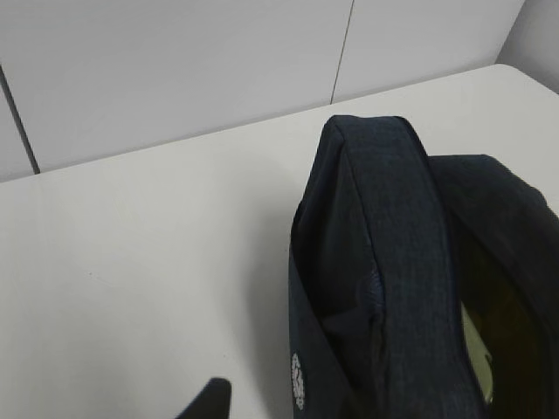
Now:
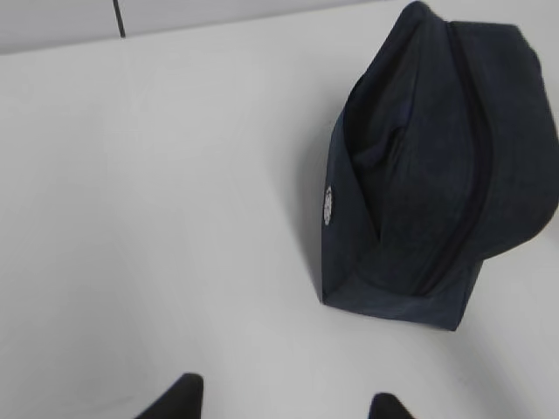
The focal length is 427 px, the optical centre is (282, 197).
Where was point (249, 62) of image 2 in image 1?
[144, 220]
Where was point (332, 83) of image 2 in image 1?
[242, 228]
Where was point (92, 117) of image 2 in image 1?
out of view
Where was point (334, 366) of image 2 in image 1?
out of view
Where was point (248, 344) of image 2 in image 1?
out of view
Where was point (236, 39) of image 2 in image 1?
[126, 195]
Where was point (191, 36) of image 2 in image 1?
[72, 200]
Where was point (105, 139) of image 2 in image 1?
out of view
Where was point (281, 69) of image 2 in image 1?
[183, 222]
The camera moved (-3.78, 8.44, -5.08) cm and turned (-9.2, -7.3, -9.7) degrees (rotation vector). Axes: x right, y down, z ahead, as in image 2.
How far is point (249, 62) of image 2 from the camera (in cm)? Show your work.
In image 1: (144, 220)
Lens distortion: small
With the camera's turn undone = (144, 220) rotated by (9.2, 7.3, 9.7) degrees = (205, 133)
Shift in y = 133 − 62 = 71 px
Pixels from centre = 133 − 197 = -64 px
Depth = (focal length × move down − pixels from centre × move ahead) / shift = (427 × 8.44 − (-64) × (-5.08)) / 71 = (3603.88 − 325.12) / 71 = 3278.76 / 71 = 46.2 cm
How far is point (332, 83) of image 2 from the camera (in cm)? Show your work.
In image 1: (242, 228)
Lens distortion: small
With the camera's turn undone = (242, 228) rotated by (9.2, 7.3, 9.7) degrees = (298, 157)
Shift in y = 157 − 83 = 74 px
Pixels from centre = 157 − 197 = -40 px
Depth = (focal length × move down − pixels from centre × move ahead) / shift = (427 × 8.44 − (-40) × (-5.08)) / 74 = (3603.88 − 203.2) / 74 = 3400.68 / 74 = 46.0 cm
